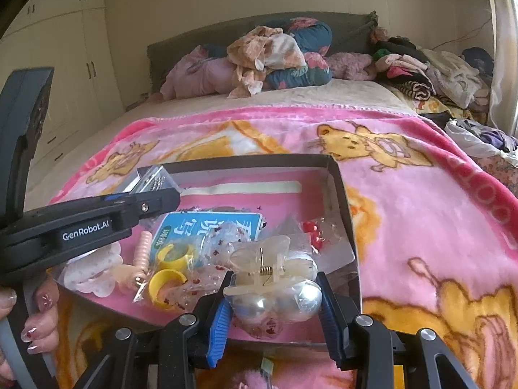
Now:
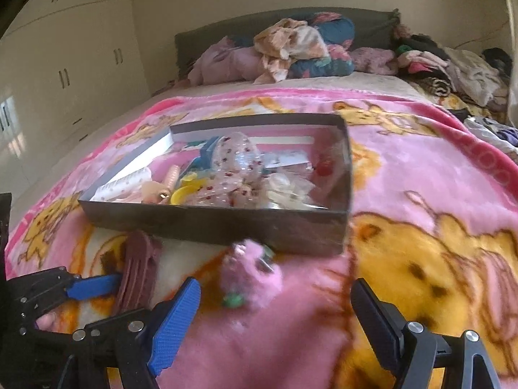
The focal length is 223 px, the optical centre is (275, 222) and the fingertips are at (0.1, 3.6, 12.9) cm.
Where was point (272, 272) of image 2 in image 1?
out of view
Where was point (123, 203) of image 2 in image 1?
[96, 297]
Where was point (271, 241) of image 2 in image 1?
[269, 356]
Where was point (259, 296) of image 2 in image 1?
out of view
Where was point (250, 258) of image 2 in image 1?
out of view
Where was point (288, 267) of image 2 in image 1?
[289, 378]
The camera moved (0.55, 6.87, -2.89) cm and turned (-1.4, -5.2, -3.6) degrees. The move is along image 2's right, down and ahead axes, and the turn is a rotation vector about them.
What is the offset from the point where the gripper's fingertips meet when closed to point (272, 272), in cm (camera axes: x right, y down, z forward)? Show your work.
In image 1: out of view, so can't triangulate
Depth by eye ≈ 11.5 cm
Right of the camera = (x − centre x) × depth ÷ focal length = (272 − 275) × 11.5 ÷ 223 = -0.2 cm
Down from the camera = (y − centre y) × depth ÷ focal length = (272 − 222) × 11.5 ÷ 223 = 2.6 cm
Offset = (right, down, depth) − fingertips = (-0.2, 2.6, 11.5) − (0.1, 3.6, 12.9) = (-0.3, -1.0, -1.4) cm
Would the fingertips close on that exact spot? maybe
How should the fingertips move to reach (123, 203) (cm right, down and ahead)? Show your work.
In image 1: (96, 297)
Lens distortion: too large to triangulate
Depth by eye ≈ 16.3 cm
Right of the camera ≈ -13.5 cm
Down from the camera ≈ -1.7 cm
Offset = (right, down, depth) − fingertips = (-13.5, -1.7, 16.3) − (0.1, 3.6, 12.9) = (-13.6, -5.3, 3.4) cm
Would the fingertips close on that exact spot? no
